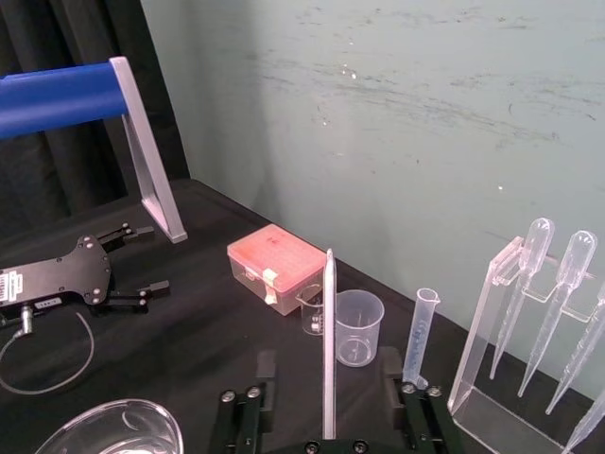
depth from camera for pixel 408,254 Depth: 0.820 m.
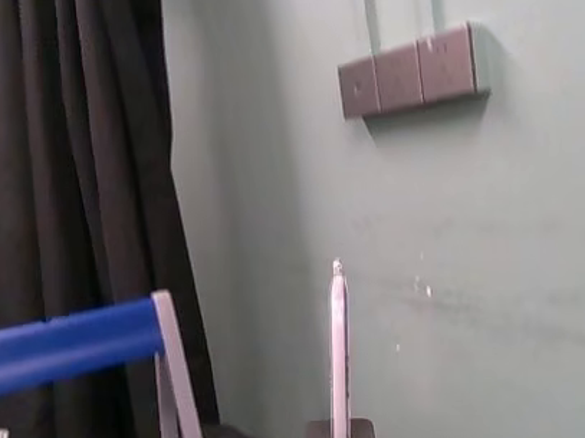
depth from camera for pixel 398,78 Depth: 0.827 m.
